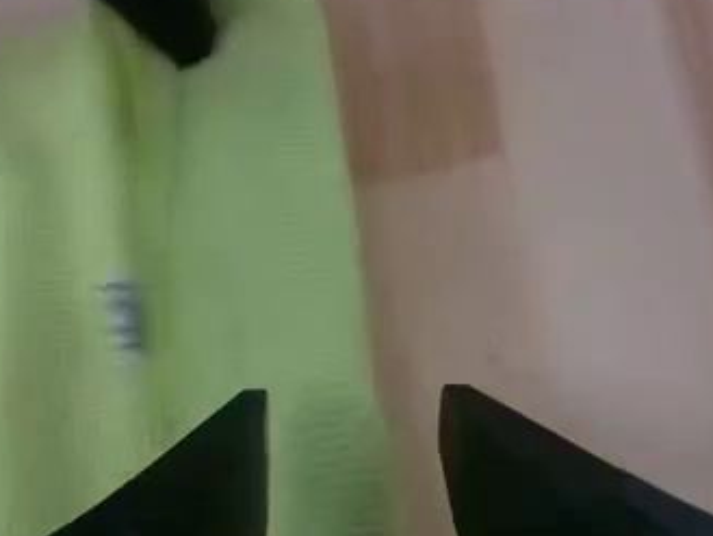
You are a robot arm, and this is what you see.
Is the point at column 441, row 259 more distant from the camera than 20 cm? Write 1 for yes and 0 for no. 0
Straight-line distance, the point at column 1, row 498 to the point at column 458, row 244, in centimetres? A rough figure will do. around 12 cm
Measure how far the point at column 510, row 109 and the point at column 376, row 181 are from each other. Give it in centimetres. A rough figure will do. around 3 cm
Along the viewing direction, how far away is the point at column 510, row 109, in centimetres? A rough figure will do. around 15 cm
Estimate depth: the point at column 410, row 220. Give it in centimetres. A rough figure will do. around 15 cm
farther from camera: the point at column 623, row 448 or the point at column 376, row 181? the point at column 376, row 181
The point at column 1, row 498 is how far from the camera, in centimetres? A rough figure will do. around 16 cm
Estimate the camera's range to the point at column 458, row 244. Give it in centimetres. A rough figure will do. around 15 cm
